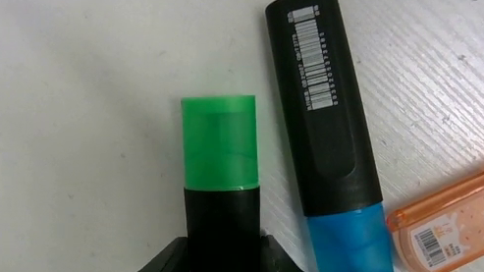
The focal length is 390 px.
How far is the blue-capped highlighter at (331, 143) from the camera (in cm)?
12.8
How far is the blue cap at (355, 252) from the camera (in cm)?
13.5
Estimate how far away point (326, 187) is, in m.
0.130
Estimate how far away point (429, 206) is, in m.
0.132
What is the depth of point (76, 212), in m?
0.160
